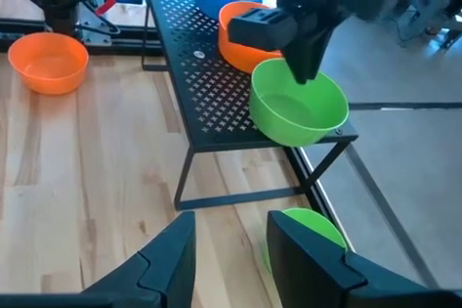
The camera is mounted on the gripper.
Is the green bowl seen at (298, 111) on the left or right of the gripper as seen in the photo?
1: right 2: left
1
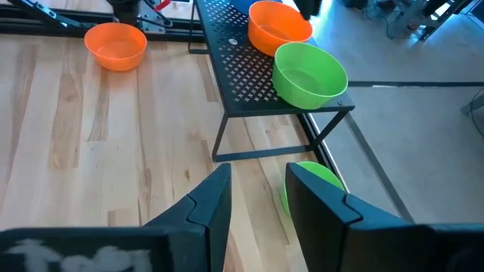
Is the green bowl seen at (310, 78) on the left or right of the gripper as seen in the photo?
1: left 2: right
2
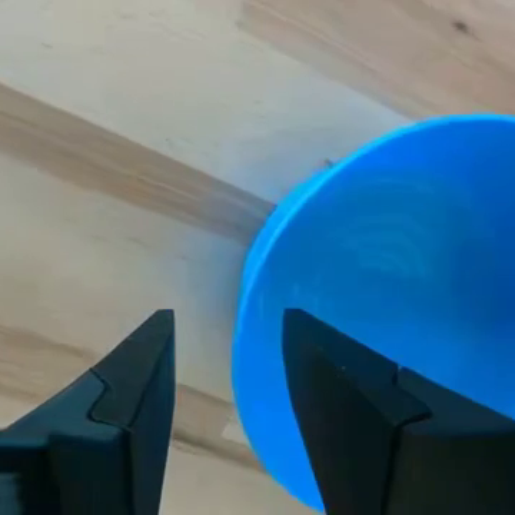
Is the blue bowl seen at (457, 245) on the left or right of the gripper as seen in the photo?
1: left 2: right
2
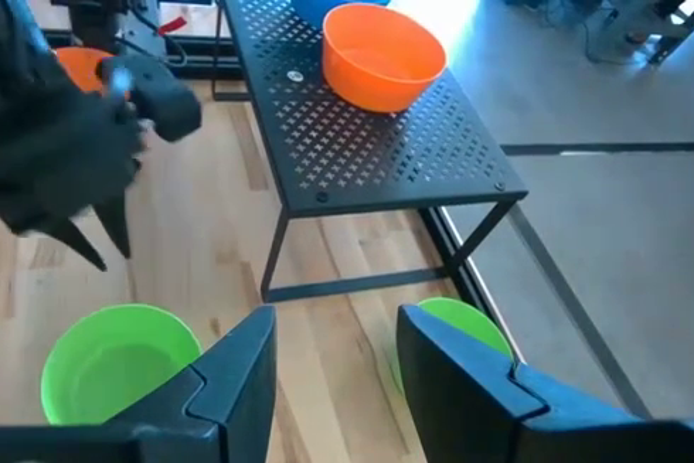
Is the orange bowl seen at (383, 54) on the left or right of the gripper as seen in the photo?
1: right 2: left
1
